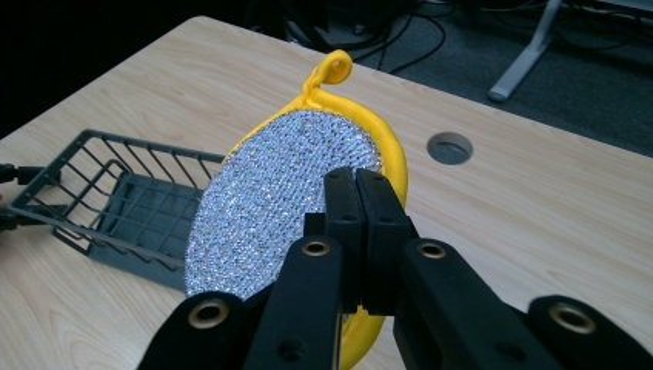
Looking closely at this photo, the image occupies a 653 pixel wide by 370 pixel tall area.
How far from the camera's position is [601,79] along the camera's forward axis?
1291 millimetres

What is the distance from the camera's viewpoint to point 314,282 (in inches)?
2.46

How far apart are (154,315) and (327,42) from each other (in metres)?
1.552

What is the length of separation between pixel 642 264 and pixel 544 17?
1398 mm

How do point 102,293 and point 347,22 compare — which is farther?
point 347,22

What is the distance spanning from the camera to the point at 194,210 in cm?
33.2

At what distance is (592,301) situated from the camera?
0.874 ft

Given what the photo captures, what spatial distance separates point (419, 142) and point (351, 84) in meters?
0.138

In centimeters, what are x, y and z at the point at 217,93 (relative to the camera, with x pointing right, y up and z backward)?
(-15.8, 13.3, -48.8)

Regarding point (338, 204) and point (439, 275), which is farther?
point (338, 204)

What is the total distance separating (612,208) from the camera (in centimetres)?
31.0

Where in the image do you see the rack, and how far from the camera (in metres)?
(116, 201), 0.343 metres

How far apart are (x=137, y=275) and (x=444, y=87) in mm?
1332

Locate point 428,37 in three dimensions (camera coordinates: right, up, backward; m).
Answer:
(0.485, 0.692, -1.570)

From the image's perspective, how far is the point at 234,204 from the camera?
0.497 ft

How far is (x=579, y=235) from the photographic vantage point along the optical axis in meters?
0.299

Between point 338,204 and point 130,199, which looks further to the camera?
point 130,199

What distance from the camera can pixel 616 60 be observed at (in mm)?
1342
